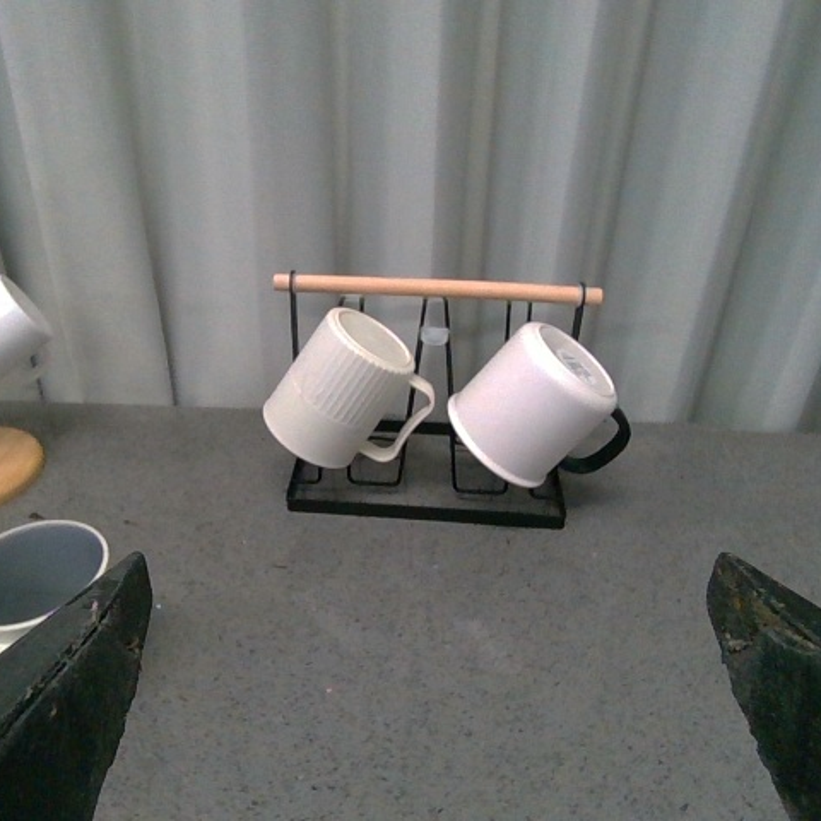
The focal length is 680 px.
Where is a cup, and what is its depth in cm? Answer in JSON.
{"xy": [349, 375], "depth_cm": 47.2}
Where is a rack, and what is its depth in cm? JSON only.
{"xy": [448, 486], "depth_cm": 58.2}
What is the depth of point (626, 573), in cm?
49.8
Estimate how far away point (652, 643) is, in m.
0.442
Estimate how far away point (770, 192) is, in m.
0.604
